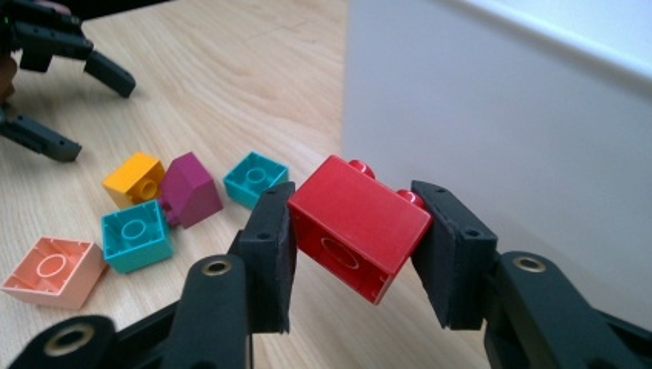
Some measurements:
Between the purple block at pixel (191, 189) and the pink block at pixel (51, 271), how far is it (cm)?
Roughly 8.4 centimeters.
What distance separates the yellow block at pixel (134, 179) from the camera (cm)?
Roughly 20.6 centimeters.
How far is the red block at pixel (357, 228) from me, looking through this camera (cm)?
Roughly 8.4 centimeters.
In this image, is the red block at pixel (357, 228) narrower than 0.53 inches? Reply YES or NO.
NO.
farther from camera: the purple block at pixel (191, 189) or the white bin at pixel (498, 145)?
The purple block.
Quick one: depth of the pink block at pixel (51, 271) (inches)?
Roughly 7.1 inches.
